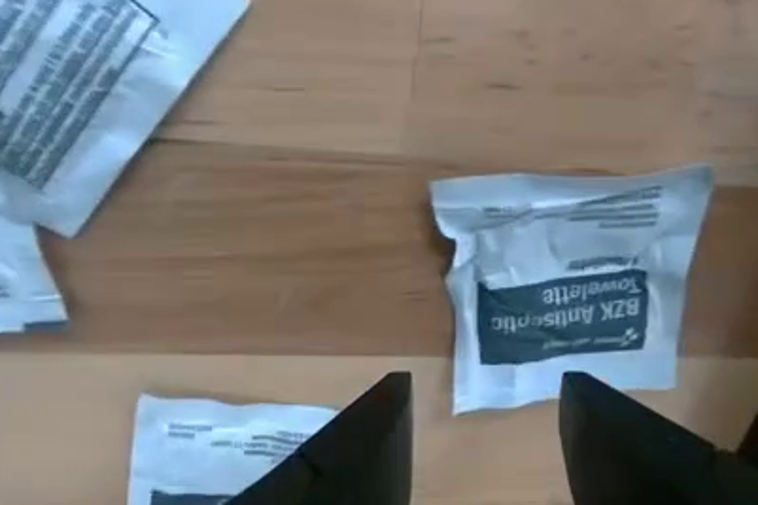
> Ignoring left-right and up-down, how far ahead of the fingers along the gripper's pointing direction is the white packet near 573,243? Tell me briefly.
1.7 centimetres along the approach axis.
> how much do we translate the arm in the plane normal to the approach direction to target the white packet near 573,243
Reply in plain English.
Needs 1.6 centimetres right and 2.3 centimetres up to point at the white packet near 573,243.
